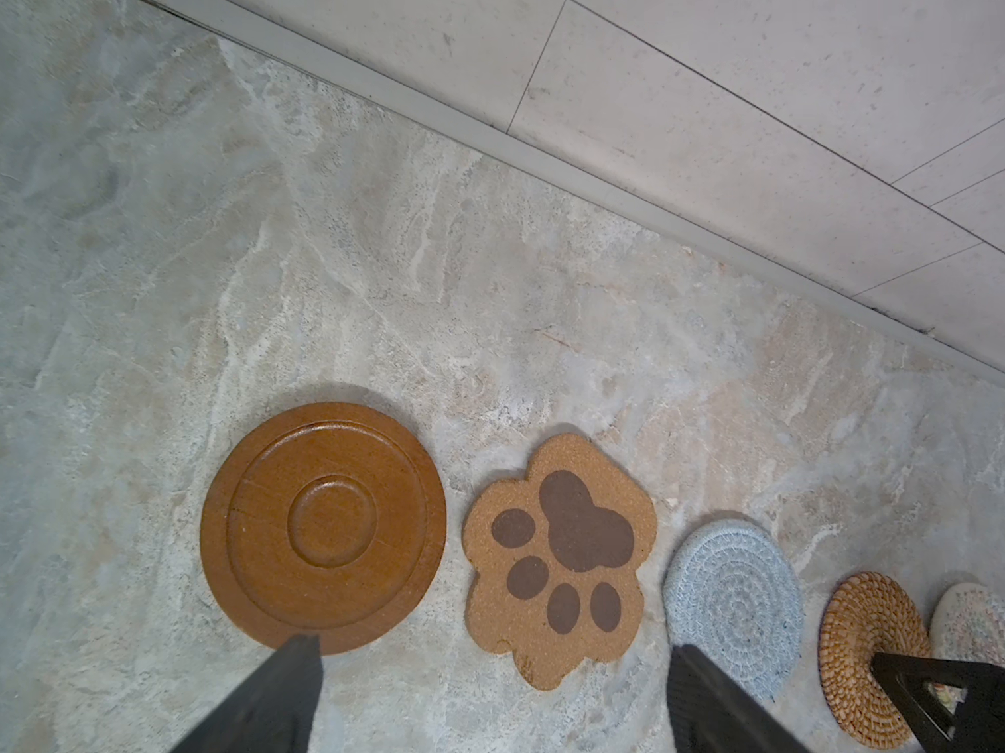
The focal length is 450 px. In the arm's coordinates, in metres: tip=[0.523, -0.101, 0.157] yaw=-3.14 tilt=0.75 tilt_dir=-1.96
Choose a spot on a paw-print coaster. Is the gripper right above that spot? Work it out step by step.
Paw-print coaster: pixel (558, 532)
Going straight down, the gripper lands at: (409, 561)
Offset right in the image: about 0.083 m
Offset up in the image: about 0.010 m
Image right, in the arm's axes = (cos(yaw), sin(yaw)) = (cos(-3.14), sin(-3.14)) = (-1.000, -0.002)
Image up, in the arm's axes = (-sin(yaw), cos(yaw)) = (0.002, -1.000)
Move = offset right * image right + offset up * image up = 0.083 * (-1.000, -0.002) + 0.010 * (0.002, -1.000) = (-0.083, -0.010) m
New position = tip + move = (0.523, -0.101) + (-0.083, -0.010) = (0.440, -0.111) m
Distance to move = sqrt((-0.083)^2 + (-0.010)^2) = 0.084 m
Lined up (within 0.02 m)? 0.084 >= 0.02, so no
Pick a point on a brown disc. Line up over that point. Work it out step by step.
Brown disc: pixel (324, 510)
Going straight down, the gripper lands at: (409, 561)
Offset right in the image: about -0.041 m
Offset up in the image: about 0.023 m
Image right, in the arm's axes = (cos(yaw), sin(yaw)) = (cos(-3.14), sin(-3.14)) = (-1.000, -0.002)
Image up, in the arm's axes = (-sin(yaw), cos(yaw)) = (0.002, -1.000)
Move = offset right * image right + offset up * image up = -0.041 * (-1.000, -0.002) + 0.023 * (0.002, -1.000) = (0.041, -0.023) m
New position = tip + move = (0.523, -0.101) + (0.041, -0.023) = (0.564, -0.124) m
Distance to move = sqrt(0.041^2 + (-0.023)^2) = 0.047 m
Lined up to begin with (within 0.02 m)? 0.047 >= 0.02, so no
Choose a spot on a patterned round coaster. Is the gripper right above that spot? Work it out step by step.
Patterned round coaster: pixel (731, 587)
Going straight down, the gripper lands at: (409, 561)
Offset right in the image: about 0.203 m
Offset up in the image: about -0.024 m
Image right, in the arm's axes = (cos(yaw), sin(yaw)) = (cos(-3.14), sin(-3.14)) = (-1.000, -0.002)
Image up, in the arm's axes = (-sin(yaw), cos(yaw)) = (0.002, -1.000)
Move = offset right * image right + offset up * image up = 0.203 * (-1.000, -0.002) + (-0.024) * (0.002, -1.000) = (-0.203, 0.024) m
New position = tip + move = (0.523, -0.101) + (-0.203, 0.024) = (0.320, -0.077) m
Distance to move = sqrt((-0.203)^2 + 0.024^2) = 0.204 m
Lined up (within 0.02 m)? 0.204 >= 0.02, so no
